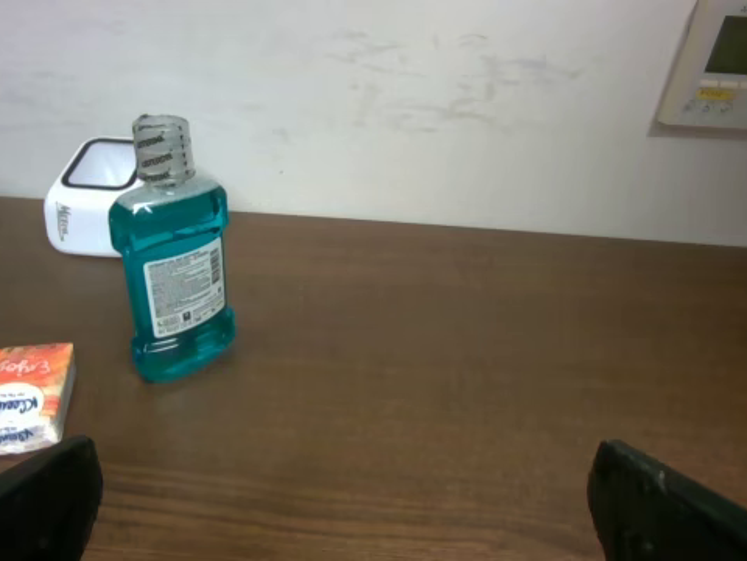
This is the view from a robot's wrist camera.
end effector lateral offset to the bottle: 106 millimetres to the left
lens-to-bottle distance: 305 millimetres
